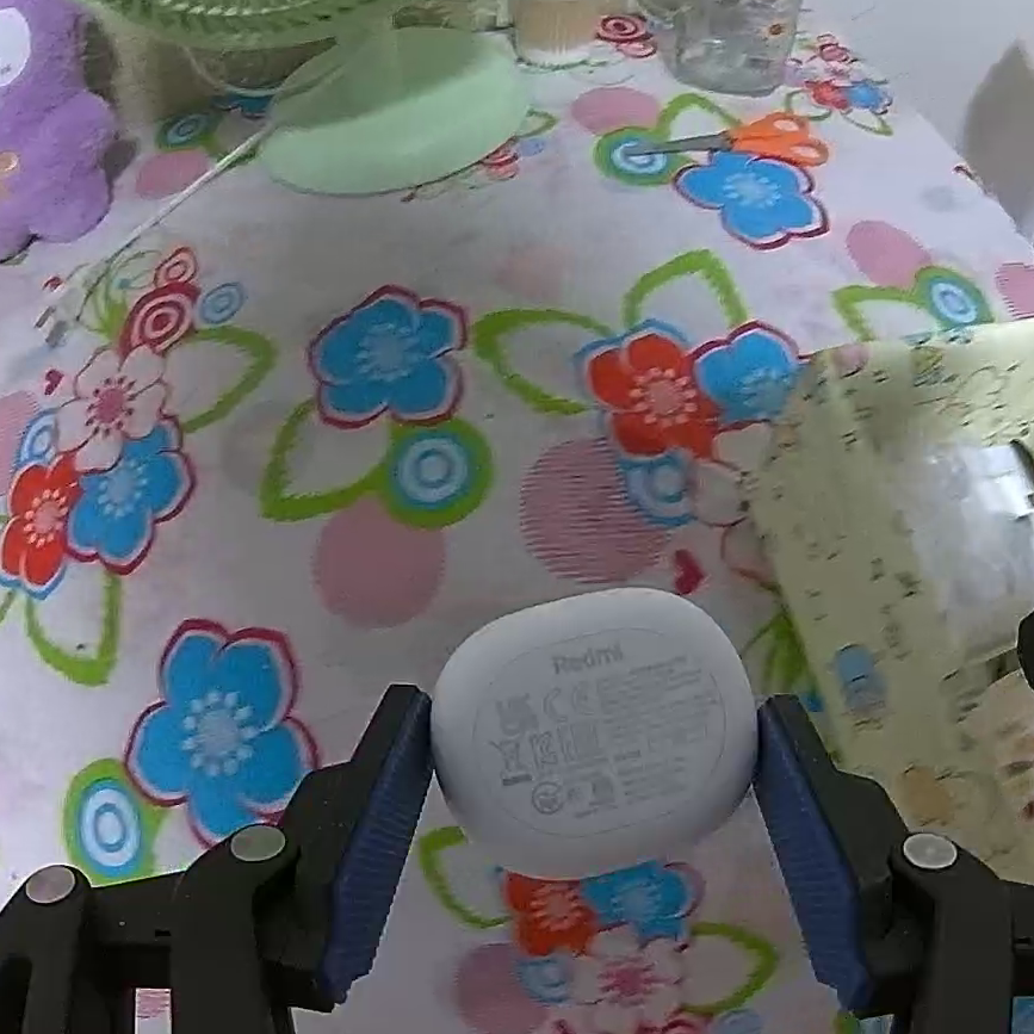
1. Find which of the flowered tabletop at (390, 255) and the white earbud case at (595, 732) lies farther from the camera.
flowered tabletop
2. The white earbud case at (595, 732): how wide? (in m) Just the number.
0.051
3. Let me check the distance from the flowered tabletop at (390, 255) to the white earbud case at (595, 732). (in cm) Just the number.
31.2
